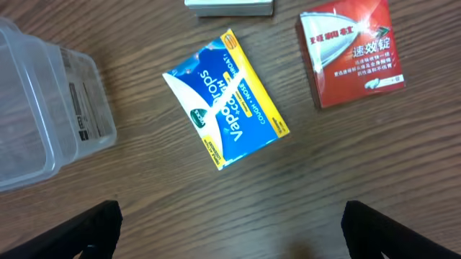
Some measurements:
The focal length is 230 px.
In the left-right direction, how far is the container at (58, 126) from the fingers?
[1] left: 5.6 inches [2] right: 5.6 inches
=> 1
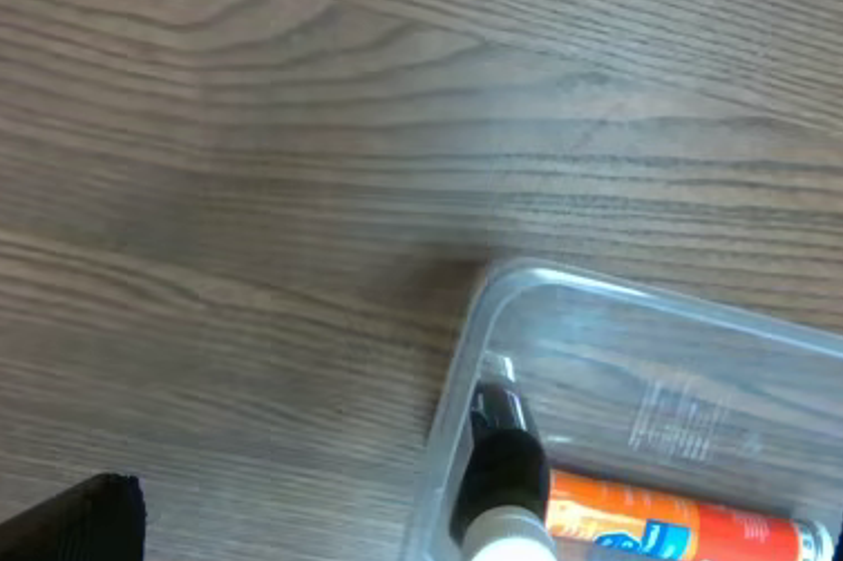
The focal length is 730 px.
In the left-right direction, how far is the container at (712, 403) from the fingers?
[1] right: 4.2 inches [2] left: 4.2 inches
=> 1
